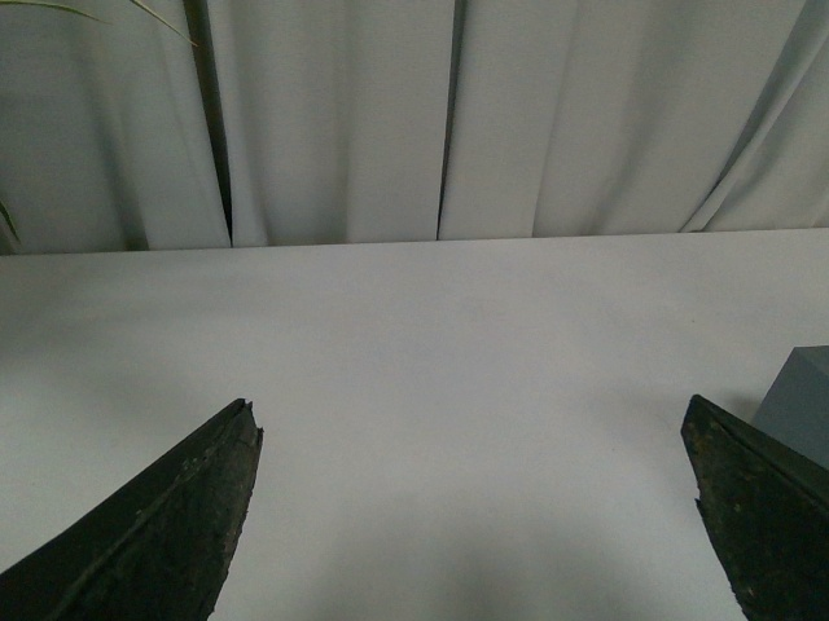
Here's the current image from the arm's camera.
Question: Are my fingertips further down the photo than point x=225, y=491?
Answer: no

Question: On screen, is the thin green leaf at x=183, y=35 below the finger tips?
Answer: no

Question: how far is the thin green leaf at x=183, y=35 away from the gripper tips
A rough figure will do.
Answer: 0.43 m

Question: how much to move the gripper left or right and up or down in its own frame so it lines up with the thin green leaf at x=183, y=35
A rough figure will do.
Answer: left 0.19 m; up 0.06 m

